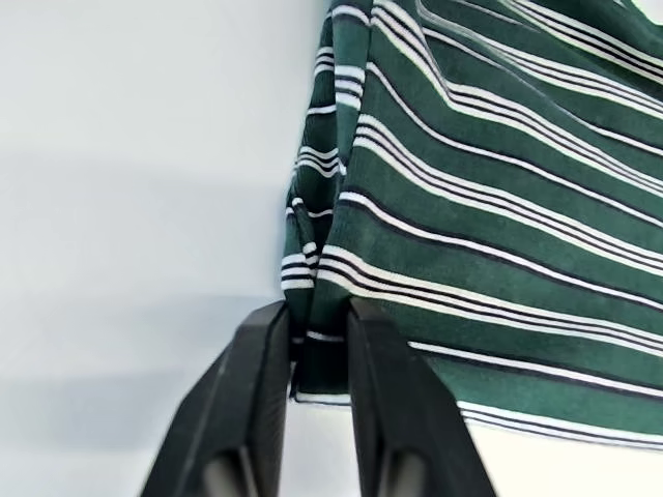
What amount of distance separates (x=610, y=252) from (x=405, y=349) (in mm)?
139

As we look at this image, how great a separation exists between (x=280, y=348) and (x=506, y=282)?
9.6cm

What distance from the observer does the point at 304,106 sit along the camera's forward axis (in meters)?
0.124

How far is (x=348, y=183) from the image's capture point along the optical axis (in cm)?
10.3

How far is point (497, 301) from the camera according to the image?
125 mm

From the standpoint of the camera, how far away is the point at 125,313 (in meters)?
0.101

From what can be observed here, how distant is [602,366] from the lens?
0.133m

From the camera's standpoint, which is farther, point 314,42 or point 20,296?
point 314,42

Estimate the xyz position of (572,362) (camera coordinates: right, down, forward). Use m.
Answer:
(0.101, 0.039, 0.130)

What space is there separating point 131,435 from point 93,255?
58mm

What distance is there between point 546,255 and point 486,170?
44 mm

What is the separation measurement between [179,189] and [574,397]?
0.568 feet

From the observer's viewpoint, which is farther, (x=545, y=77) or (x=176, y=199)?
(x=545, y=77)

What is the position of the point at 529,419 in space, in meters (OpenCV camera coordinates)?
(0.080, 0.061, 0.125)

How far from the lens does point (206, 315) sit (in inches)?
4.15

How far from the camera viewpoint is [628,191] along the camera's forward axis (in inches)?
5.98

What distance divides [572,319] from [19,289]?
0.203 metres

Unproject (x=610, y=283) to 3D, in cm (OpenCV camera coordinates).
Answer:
(12.9, 0.7, 14.4)

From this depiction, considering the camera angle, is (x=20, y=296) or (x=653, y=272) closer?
(x=20, y=296)

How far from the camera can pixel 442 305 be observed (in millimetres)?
120

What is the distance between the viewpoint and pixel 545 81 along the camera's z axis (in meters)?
0.156
